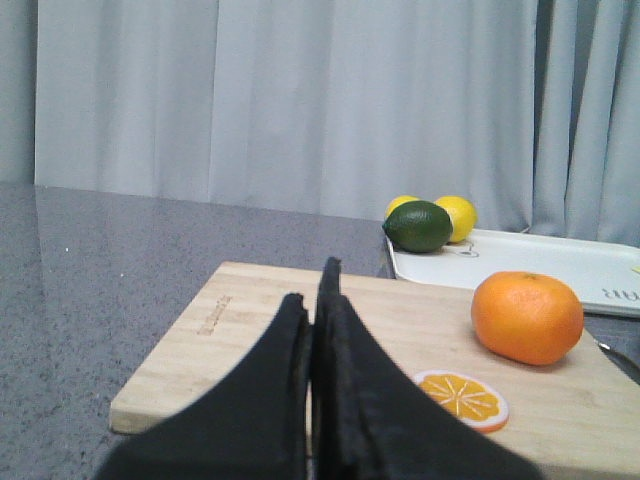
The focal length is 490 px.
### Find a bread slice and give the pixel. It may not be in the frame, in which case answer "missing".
missing

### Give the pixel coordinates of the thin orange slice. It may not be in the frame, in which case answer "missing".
(x=461, y=398)

